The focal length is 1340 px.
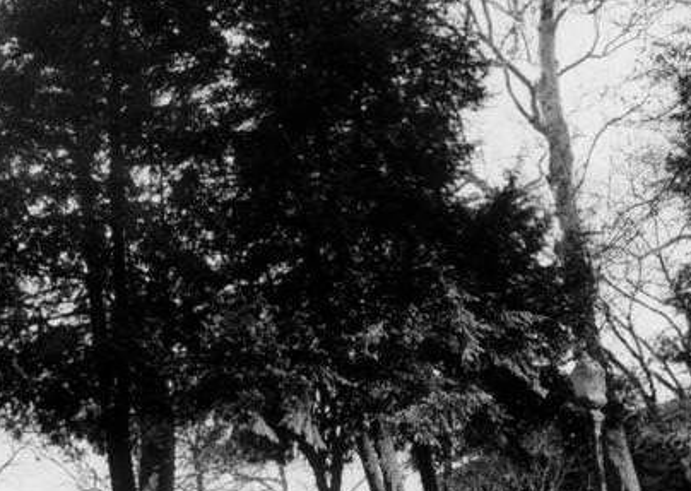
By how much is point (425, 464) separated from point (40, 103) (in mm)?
10088

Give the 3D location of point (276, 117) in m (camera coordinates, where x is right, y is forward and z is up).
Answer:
(-1.24, 23.78, 2.27)

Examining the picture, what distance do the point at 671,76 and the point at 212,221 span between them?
865 cm

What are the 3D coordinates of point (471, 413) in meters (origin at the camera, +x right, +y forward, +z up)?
(2.34, 25.13, -3.14)

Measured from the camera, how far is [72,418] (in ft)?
77.5

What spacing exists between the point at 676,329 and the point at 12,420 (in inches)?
661

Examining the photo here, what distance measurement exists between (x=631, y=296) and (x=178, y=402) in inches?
568

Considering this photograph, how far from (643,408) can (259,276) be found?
14.0m

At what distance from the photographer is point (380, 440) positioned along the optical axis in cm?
2429

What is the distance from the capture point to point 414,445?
84.7 feet

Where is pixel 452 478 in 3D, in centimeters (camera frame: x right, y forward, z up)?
(421, 5304, -922)

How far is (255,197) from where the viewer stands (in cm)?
2342

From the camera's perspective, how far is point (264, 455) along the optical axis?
25.7 m

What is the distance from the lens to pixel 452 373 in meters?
24.7

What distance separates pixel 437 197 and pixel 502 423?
200 inches

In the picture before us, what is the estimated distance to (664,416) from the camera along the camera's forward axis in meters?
31.8

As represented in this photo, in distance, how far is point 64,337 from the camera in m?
22.8

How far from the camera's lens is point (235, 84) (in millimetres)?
24419
